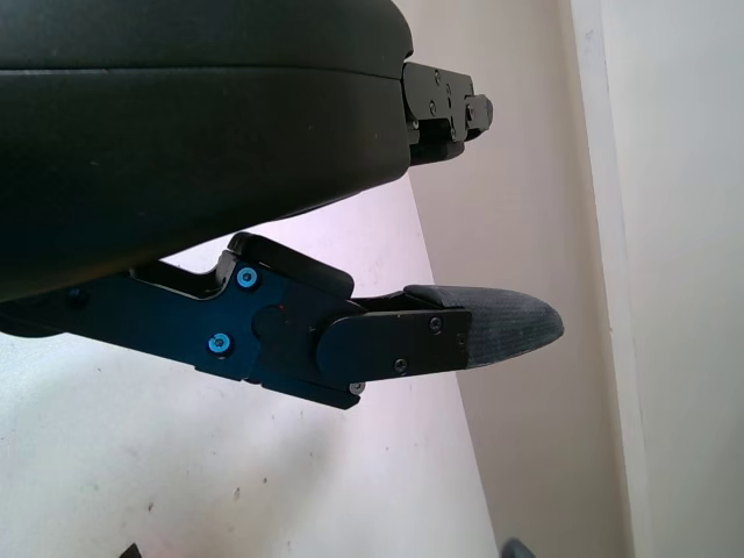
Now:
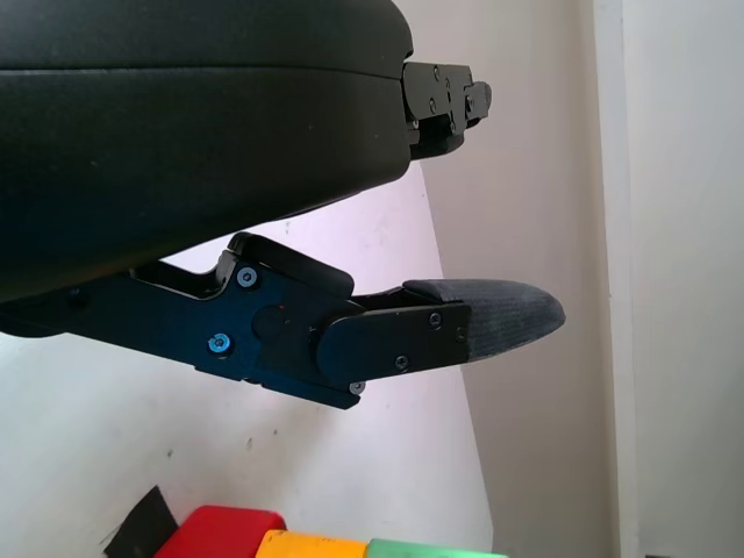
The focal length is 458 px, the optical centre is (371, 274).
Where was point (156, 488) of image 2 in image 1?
[133, 547]
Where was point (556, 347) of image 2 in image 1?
[559, 382]
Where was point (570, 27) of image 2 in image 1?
[554, 68]
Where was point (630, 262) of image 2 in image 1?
[629, 294]
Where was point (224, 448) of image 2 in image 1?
[210, 499]
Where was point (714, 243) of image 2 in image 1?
[712, 273]
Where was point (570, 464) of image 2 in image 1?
[581, 506]
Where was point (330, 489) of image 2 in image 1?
[325, 541]
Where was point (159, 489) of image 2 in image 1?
[137, 548]
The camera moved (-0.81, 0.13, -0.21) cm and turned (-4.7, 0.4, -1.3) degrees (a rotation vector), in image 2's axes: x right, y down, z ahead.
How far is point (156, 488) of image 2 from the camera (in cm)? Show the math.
Same point in image 1: (133, 547)
Lens distortion: small
With the camera's turn undone = (133, 547) rotated by (4.7, -0.4, 1.3) degrees = (134, 494)
Disparity in x = 134 - 156 = -22 px
Pixels from centre = 134 - 371 = -237 px
Depth = (focal length * move right - pixels from centre * move ahead) / disparity = (458 * (-0.81) - (-237) * (-0.21)) / (-22) = (-370.98 - 49.77) / (-22) = -420.75 / (-22) = 19.1 cm
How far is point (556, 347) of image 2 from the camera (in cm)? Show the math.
Same point in image 1: (559, 382)
Lens distortion: small
With the camera's turn undone = (559, 382) rotated by (4.7, -0.4, 1.3) degrees = (550, 347)
Disparity in x = 550 - 556 = -6 px, too small to triangulate
Estimated depth: about 66.2 cm
